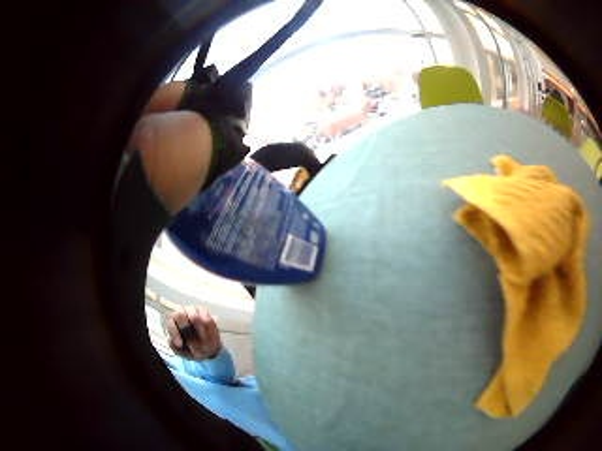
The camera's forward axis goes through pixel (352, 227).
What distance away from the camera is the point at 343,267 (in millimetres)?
168

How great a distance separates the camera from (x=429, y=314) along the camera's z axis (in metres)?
0.099

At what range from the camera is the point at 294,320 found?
0.166m

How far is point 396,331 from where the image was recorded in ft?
0.337

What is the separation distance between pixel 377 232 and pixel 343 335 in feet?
0.372

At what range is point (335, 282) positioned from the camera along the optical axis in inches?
6.40

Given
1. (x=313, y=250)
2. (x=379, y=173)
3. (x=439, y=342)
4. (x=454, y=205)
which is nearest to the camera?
(x=439, y=342)

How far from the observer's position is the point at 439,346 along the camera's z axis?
0.270ft

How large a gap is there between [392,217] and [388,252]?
1.73 inches

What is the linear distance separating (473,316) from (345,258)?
0.464 ft

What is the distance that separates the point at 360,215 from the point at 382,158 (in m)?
0.130

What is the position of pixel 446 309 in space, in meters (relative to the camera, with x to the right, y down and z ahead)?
(0.073, 0.064, 0.095)

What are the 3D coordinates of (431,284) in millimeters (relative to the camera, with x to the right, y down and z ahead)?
(64, 47, 110)

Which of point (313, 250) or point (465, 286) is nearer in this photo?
point (465, 286)

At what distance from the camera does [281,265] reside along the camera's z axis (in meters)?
0.140

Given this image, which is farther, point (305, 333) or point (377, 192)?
point (377, 192)

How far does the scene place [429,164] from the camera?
0.607ft

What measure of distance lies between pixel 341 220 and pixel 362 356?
0.171 meters

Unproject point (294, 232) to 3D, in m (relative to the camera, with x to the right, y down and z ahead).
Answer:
(-0.061, 0.005, 0.155)

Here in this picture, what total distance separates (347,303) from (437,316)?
85 millimetres

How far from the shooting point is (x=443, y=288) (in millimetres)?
105

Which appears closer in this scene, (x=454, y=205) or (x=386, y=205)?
(x=454, y=205)

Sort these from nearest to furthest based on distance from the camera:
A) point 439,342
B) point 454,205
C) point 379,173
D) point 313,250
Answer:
point 439,342 < point 454,205 < point 313,250 < point 379,173
